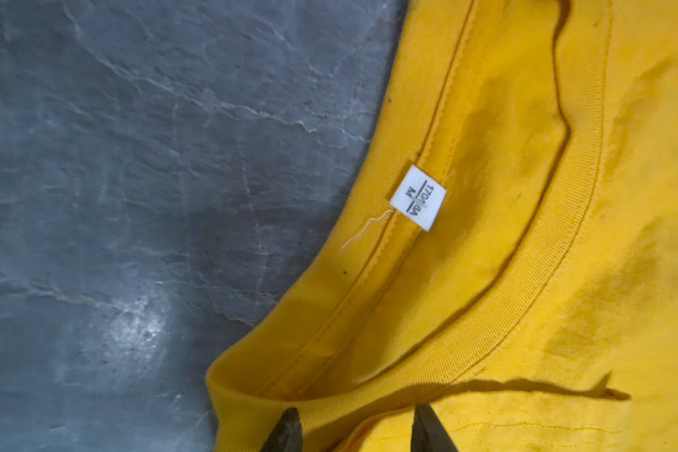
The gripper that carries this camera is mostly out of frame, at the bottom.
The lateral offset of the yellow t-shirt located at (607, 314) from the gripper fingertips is 0.105m to the right.
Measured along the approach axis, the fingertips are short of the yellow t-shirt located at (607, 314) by 0.051m.
